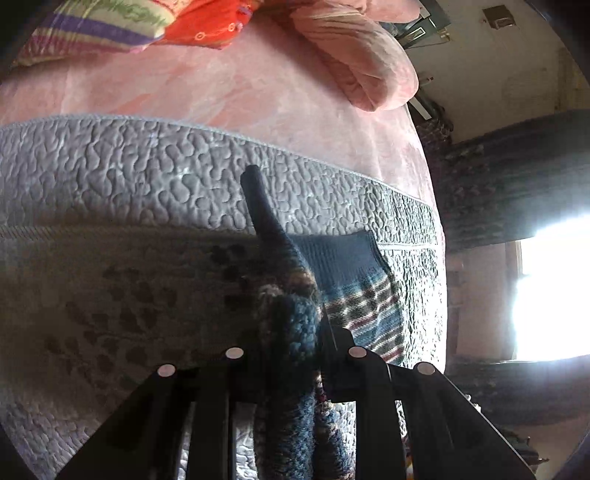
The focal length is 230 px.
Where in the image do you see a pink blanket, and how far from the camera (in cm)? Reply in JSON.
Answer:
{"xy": [229, 92], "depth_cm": 30.8}

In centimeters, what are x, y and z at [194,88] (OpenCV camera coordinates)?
(-16.4, -26.4, 27.0)

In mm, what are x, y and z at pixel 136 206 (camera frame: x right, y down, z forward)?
(-180, -51, 209)

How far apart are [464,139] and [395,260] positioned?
2.533 m

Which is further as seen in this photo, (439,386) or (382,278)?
(382,278)

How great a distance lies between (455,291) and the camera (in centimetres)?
196.1

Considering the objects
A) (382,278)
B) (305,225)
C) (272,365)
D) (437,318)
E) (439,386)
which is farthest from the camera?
(437,318)

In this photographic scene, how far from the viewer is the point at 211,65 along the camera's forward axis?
288 mm

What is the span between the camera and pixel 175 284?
0.225 meters

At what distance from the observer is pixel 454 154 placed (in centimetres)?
190.9

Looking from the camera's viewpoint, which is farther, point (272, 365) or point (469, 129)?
point (469, 129)

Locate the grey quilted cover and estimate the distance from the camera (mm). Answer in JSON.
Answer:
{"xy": [129, 177], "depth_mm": 204}

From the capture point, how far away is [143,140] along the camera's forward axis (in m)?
0.216

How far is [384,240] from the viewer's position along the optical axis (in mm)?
482

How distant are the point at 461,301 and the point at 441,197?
115.7 cm

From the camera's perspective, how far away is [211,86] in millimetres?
289

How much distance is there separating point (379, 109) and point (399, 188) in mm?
233

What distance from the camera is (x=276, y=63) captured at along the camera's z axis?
37.7 centimetres

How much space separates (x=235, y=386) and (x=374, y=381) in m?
0.050
